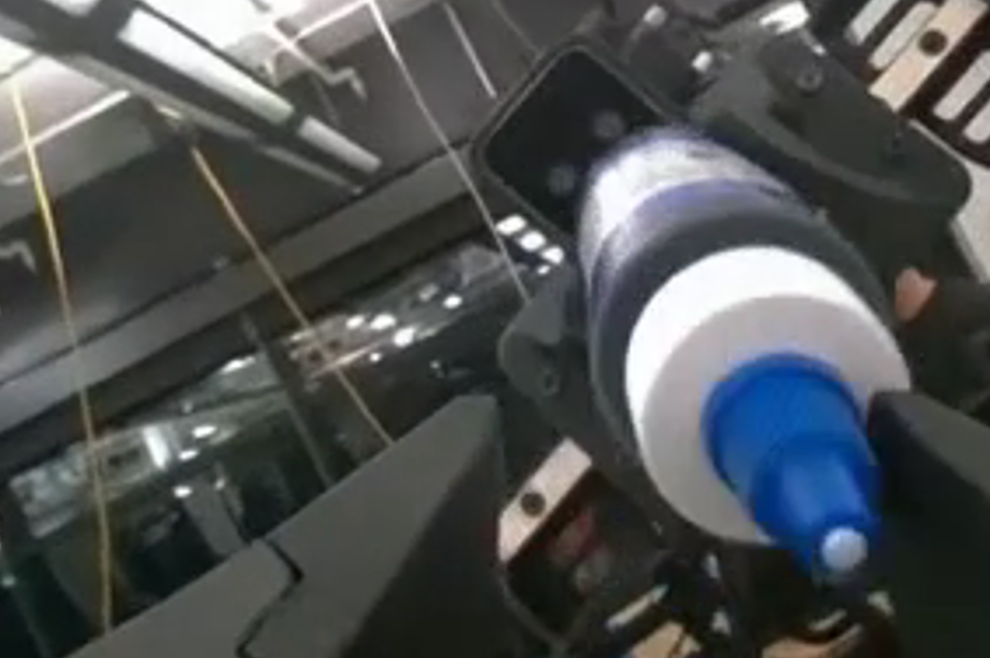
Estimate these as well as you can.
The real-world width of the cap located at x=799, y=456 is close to 0.012 m.
